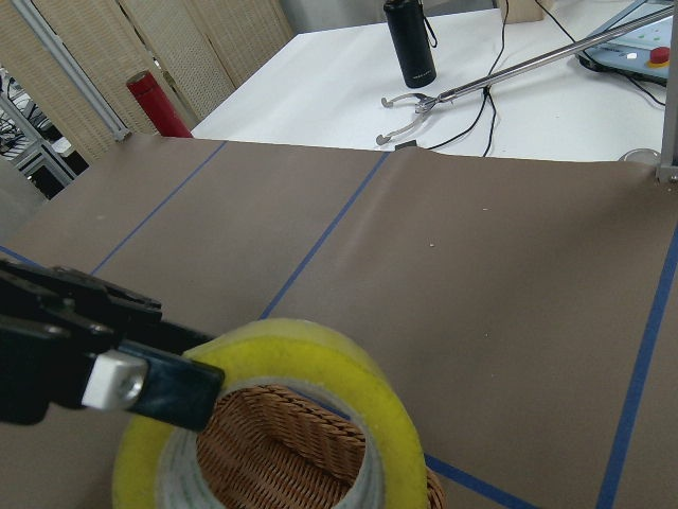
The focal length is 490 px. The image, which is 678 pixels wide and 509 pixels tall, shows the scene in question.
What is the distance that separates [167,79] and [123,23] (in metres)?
0.211

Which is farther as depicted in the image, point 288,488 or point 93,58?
point 93,58

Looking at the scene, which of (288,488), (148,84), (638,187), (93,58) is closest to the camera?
(288,488)

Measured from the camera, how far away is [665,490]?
1.128ft

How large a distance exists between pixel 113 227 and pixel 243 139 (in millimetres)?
419

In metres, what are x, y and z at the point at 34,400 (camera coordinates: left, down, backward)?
(0.090, 0.043, -0.143)

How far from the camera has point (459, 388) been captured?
17.88 inches

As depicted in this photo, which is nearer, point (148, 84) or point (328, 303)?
point (328, 303)

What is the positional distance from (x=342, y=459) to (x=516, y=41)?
0.961m

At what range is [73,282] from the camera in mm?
195

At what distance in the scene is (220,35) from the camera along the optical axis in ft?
5.865

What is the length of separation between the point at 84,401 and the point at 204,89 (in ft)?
5.940

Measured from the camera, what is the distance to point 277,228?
73.3cm

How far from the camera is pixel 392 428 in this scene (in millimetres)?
180

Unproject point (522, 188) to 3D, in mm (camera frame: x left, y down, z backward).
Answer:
(-226, -79, -601)

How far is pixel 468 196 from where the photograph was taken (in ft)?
2.055

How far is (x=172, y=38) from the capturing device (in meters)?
1.661

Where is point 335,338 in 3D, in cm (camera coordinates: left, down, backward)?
(0.1, 3.3, -18.7)

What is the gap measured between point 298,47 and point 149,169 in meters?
0.714

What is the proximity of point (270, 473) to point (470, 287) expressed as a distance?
0.903ft

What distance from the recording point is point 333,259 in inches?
25.16

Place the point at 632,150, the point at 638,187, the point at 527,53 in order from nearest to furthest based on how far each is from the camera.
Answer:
1. the point at 638,187
2. the point at 632,150
3. the point at 527,53

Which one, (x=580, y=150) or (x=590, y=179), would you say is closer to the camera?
(x=590, y=179)
